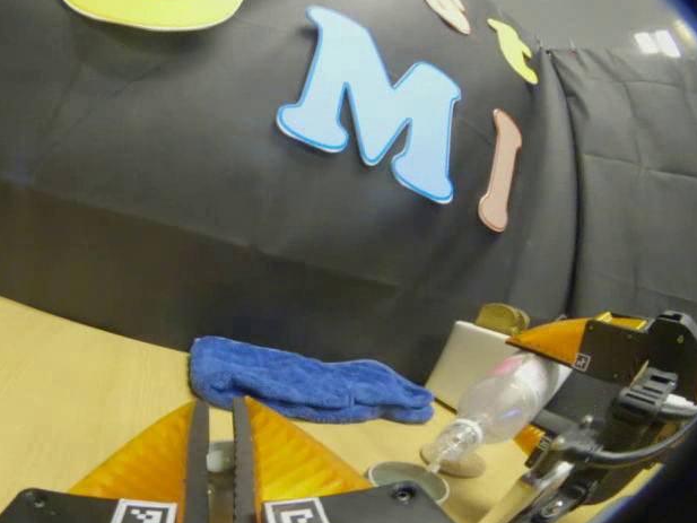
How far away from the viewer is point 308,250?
555 millimetres

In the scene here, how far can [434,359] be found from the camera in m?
0.741

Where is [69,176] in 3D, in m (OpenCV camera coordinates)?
(-0.358, -0.130, 0.357)

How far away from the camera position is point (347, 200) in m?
0.581

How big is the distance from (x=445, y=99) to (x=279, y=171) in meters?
0.441

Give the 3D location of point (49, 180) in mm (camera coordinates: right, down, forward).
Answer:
(-384, -125, 342)

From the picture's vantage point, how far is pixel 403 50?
0.641 m

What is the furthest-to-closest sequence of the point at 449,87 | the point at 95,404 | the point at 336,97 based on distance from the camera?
1. the point at 449,87
2. the point at 336,97
3. the point at 95,404

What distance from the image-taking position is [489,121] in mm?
782

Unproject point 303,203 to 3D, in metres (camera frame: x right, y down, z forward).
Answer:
(-0.067, -0.099, 0.541)

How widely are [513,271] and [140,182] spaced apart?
2.749ft

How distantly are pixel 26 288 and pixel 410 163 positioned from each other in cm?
67.8

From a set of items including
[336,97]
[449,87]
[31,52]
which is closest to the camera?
[31,52]

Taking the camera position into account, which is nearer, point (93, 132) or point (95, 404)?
point (95, 404)

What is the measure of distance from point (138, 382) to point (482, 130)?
33.85 inches

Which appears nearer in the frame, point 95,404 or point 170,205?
point 95,404

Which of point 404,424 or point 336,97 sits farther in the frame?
point 336,97

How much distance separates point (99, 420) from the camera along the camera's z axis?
0.714 ft

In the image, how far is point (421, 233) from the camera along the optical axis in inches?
26.48

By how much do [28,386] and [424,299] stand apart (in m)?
0.645

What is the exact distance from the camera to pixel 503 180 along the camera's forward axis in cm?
81.7

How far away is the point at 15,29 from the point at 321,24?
0.533 metres

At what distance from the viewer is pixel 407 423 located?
48.6 centimetres
